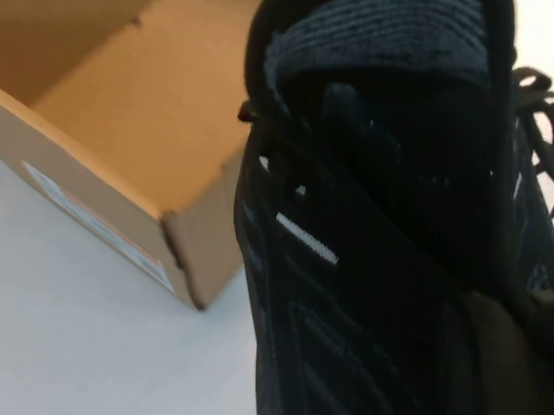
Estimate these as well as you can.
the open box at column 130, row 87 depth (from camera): 47 cm.
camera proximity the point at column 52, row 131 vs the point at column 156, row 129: The point at column 52, row 131.
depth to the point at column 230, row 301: 38 cm.
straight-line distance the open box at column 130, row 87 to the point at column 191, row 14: 8 cm.
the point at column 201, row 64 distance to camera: 47 cm.
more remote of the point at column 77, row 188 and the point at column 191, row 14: The point at column 191, row 14.
